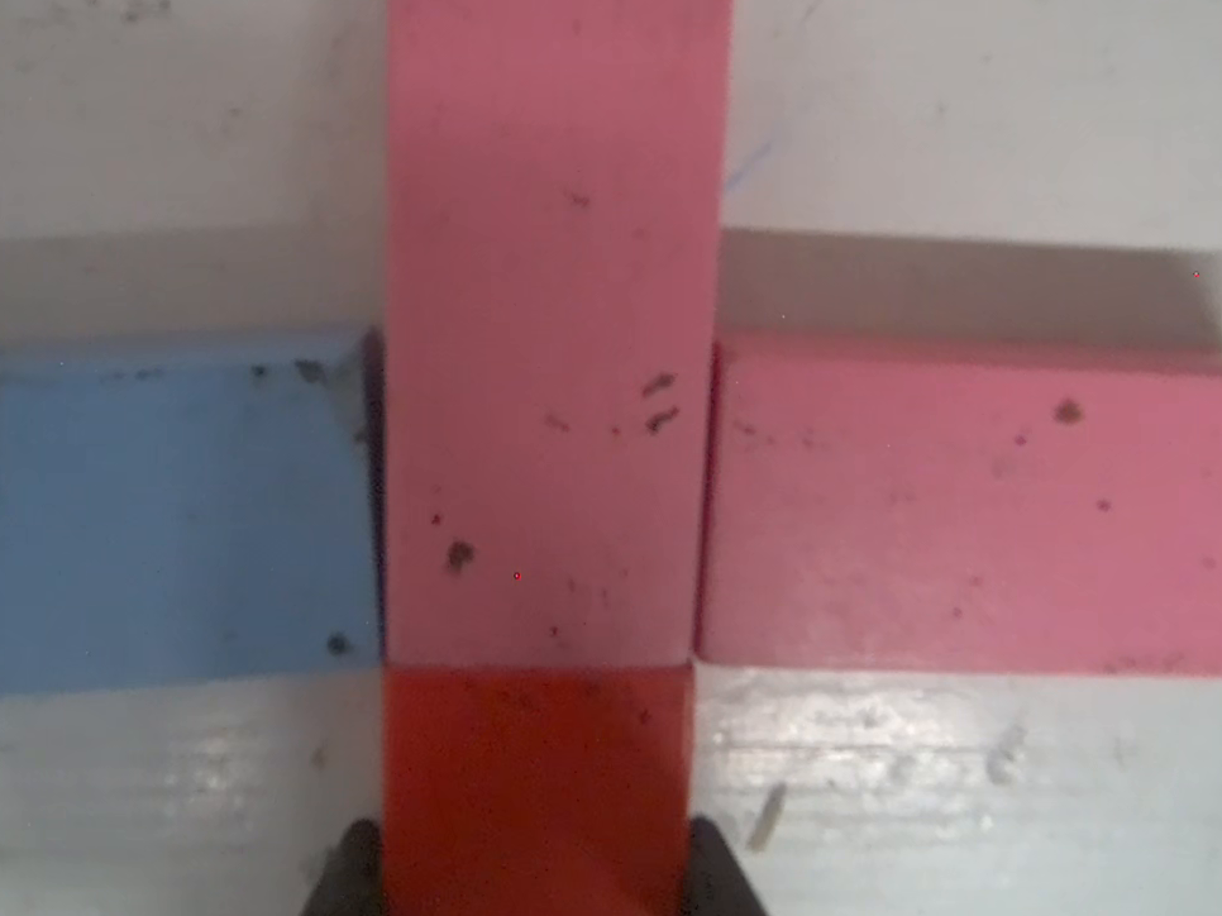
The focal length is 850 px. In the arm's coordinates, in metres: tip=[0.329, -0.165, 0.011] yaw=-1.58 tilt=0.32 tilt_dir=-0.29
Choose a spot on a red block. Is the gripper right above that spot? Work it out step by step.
Red block: at (533, 898)
Where the gripper would land: (526, 859)
Error right in the picture ≈ -0.001 m
Error up in the picture ≈ 0.009 m (measured in the arm's xy plane; from this camera angle, the point appears below the landing spot)
Picture right, in the arm's axes = (cos(yaw), sin(yaw)) = (cos(-1.58), sin(-1.58)) = (-0.009, -1.000)
Picture up, in the arm's axes = (-sin(yaw), cos(yaw)) = (1.000, -0.009)
Move = error right · picture right + error up · picture up = -0.001 · (-0.009, -1.000) + 0.009 · (1.000, -0.009) = (0.009, 0.001) m
Goal = tip + move = (0.329, -0.165) + (0.009, 0.001) = (0.338, -0.164) m
Distance to move = √(0.009² + 0.001²) = 0.009 m
Lined up (within 0.02 m)? 0.009 < 0.02, so yes
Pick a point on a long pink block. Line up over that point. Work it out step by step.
Long pink block: at (553, 265)
Where the gripper would land: (526, 859)
Error right in the picture ≈ 0.001 m
Error up in the picture ≈ 0.062 m
Picture right, in the arm's axes = (cos(yaw), sin(yaw)) = (cos(-1.58), sin(-1.58)) = (-0.009, -1.000)
Picture up, in the arm's axes = (-sin(yaw), cos(yaw)) = (1.000, -0.009)
Move = error right · picture right + error up · picture up = 0.001 · (-0.009, -1.000) + 0.062 · (1.000, -0.009) = (0.062, -0.002) m
Goal = tip + move = (0.329, -0.165) + (0.062, -0.002) = (0.391, -0.167) m
Distance to move = √(0.062² + (-0.002)²) = 0.062 m
Lined up to begin with (within 0.02 m)? 0.062 ≥ 0.02, so no
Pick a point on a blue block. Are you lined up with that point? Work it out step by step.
Blue block: at (13, 529)
Where the gripper would land: (526, 859)
Error right in the picture ≈ -0.045 m
Error up in the picture ≈ 0.042 m
Picture right, in the arm's axes = (cos(yaw), sin(yaw)) = (cos(-1.58), sin(-1.58)) = (-0.009, -1.000)
Picture up, in the arm's axes = (-sin(yaw), cos(yaw)) = (1.000, -0.009)
Move = error right · picture right + error up · picture up = -0.045 · (-0.009, -1.000) + 0.042 · (1.000, -0.009) = (0.042, 0.045) m
Goal = tip + move = (0.329, -0.165) + (0.042, 0.045) = (0.371, -0.120) m
Distance to move = √(0.042² + 0.045²) = 0.062 m
Lined up (within 0.02 m)? 0.062 ≥ 0.02, so no
